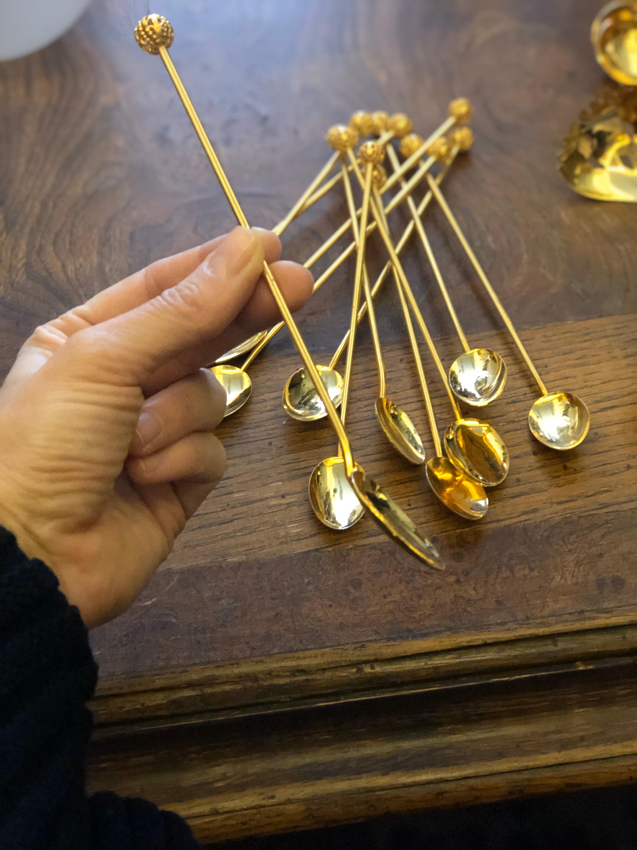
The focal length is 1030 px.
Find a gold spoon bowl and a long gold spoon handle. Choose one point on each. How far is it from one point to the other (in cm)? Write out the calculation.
Gold spoon bowl: at (393, 519), depth ≈ 32.2 cm
Long gold spoon handle: at (268, 270), depth ≈ 34.2 cm
Difference across the image ≈ 9.0 cm
Depth difference = 34.2 - 32.2 = 2.0 cm
Straight-line distance = sqrt(difference across the image^2 + depth difference^2) = sqrt(9.0^2 + 2.0^2) = 9.2 cm
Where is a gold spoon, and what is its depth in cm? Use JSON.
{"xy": [360, 482], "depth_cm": 33.3}
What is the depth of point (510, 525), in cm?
36.0
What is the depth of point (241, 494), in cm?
36.8
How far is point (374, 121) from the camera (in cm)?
49.2
